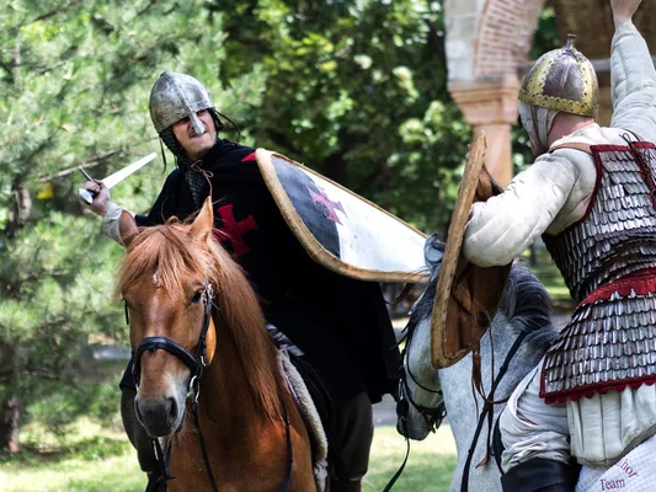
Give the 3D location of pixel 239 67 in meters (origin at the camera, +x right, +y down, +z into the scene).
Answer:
(-1.20, -2.43, 32.15)

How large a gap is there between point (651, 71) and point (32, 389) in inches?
494

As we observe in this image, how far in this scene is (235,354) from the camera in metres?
8.37

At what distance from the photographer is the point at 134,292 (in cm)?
737

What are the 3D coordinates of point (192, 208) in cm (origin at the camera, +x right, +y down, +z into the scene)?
(-55, -15, 957)

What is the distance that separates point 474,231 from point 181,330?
1211mm

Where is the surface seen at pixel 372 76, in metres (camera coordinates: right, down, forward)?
(0.69, -2.62, 36.75)

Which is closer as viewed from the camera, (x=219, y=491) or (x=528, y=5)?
(x=219, y=491)

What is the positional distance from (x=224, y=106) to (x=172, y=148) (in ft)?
33.7

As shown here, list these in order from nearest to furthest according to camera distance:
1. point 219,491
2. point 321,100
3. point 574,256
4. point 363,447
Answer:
point 574,256
point 219,491
point 363,447
point 321,100

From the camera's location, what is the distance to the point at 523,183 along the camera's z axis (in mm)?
6591

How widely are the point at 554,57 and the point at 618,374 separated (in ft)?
3.60

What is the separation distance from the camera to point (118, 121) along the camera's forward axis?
18967 millimetres

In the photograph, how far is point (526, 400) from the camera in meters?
6.88

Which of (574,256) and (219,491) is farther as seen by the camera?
(219,491)

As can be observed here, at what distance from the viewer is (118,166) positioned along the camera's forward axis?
63.6 feet

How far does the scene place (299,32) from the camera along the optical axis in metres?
34.7

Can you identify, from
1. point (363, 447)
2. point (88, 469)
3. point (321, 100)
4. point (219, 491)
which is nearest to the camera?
point (219, 491)

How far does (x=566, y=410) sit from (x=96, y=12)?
45.3 ft

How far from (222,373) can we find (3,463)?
38.4ft

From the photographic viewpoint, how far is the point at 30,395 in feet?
64.7

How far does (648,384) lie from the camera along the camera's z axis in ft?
20.8
